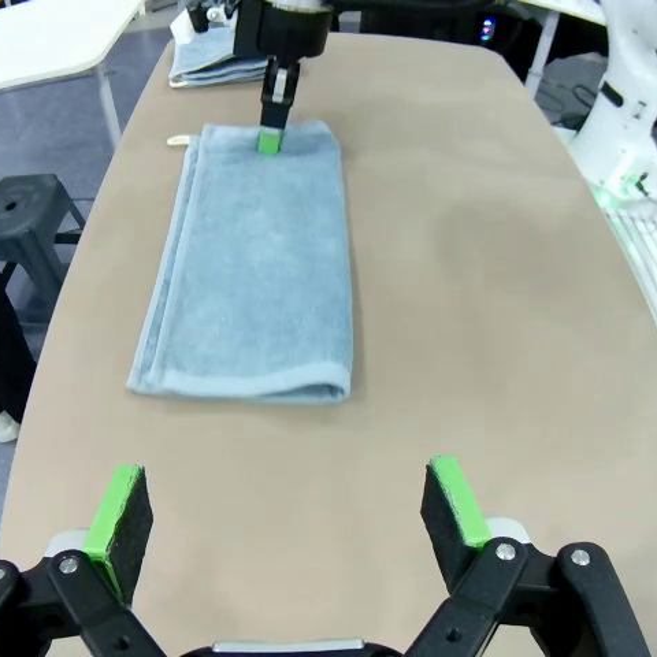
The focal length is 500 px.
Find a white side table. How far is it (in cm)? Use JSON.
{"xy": [14, 48], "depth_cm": 83.5}
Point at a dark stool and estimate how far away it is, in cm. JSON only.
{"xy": [22, 219], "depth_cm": 117.2}
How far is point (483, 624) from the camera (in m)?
0.074
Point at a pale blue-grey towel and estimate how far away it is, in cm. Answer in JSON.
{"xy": [252, 260], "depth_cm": 45.1}
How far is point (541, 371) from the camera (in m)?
0.388
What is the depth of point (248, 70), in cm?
64.5
